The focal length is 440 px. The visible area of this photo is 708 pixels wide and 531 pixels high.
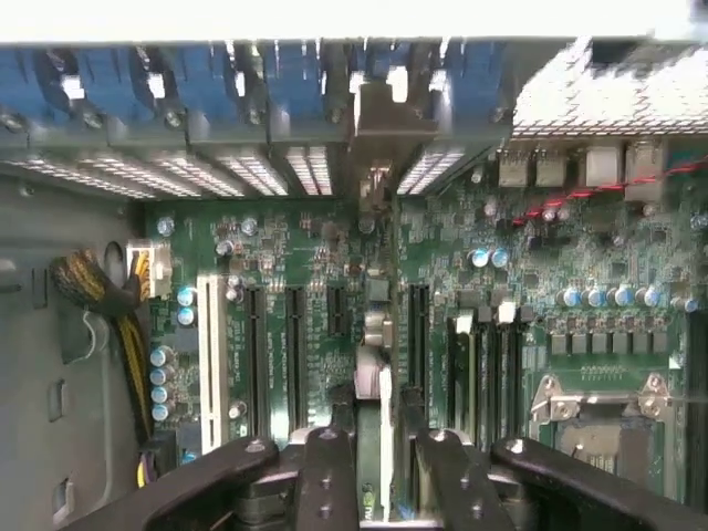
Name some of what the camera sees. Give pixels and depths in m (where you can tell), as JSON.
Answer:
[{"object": "gpu", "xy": [377, 332]}, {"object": "motherboard", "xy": [554, 276], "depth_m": 0.221}]

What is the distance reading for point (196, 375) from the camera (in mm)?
219

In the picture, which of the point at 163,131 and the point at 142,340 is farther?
the point at 142,340

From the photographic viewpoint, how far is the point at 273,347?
22.0 cm

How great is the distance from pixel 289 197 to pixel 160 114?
107 millimetres

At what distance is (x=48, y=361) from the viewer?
0.16 meters

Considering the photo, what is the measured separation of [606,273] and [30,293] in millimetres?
252

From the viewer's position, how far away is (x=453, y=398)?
221 mm

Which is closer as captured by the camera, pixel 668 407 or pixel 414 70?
pixel 414 70

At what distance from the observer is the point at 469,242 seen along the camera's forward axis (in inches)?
8.68

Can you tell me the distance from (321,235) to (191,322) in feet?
0.25

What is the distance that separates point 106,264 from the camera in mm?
196

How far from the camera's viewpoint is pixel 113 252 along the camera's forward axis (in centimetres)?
20.2

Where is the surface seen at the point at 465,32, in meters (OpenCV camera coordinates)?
(0.018, -0.038, 0.068)

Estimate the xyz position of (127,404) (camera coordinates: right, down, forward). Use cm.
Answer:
(-11.0, 6.5, 21.1)

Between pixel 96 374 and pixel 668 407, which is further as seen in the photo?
pixel 668 407

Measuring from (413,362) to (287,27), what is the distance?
178 mm

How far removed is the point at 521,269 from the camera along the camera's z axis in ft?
0.72
